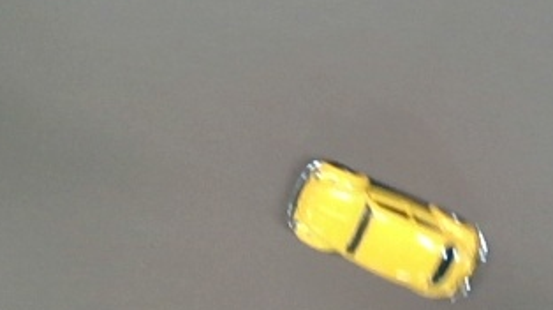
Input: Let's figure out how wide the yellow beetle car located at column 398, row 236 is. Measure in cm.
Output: It's about 4.9 cm across.
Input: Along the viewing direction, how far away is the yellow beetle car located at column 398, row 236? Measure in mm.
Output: 362 mm.
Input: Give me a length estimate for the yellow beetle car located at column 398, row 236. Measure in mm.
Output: It comes to about 108 mm.
